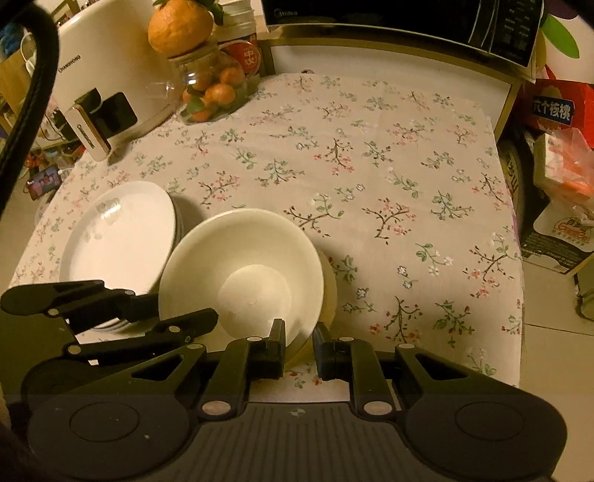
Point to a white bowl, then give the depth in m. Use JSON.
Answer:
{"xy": [241, 267], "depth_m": 0.194}

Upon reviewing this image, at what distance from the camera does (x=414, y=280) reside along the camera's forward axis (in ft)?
0.788

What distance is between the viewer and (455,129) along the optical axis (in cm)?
33.8

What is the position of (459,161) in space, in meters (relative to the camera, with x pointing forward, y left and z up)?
(0.305, -0.214, 0.133)

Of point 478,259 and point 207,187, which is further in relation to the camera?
point 207,187

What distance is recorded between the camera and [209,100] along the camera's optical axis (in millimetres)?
368

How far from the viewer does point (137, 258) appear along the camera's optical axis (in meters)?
0.263

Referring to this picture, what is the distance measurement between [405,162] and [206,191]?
250 millimetres

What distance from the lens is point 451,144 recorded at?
0.321 meters

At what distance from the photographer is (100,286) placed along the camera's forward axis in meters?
0.154

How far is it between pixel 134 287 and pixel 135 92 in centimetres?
34.2

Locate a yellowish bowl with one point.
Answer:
(329, 292)

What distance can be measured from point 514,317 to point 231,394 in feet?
0.896

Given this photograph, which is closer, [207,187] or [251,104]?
[207,187]

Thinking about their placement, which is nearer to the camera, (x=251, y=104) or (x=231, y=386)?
(x=231, y=386)

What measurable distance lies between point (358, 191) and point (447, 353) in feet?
0.631

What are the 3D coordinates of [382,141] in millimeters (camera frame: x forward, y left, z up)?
(329, -110, 159)

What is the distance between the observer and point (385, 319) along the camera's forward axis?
227 mm

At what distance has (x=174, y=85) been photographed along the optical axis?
1.143ft
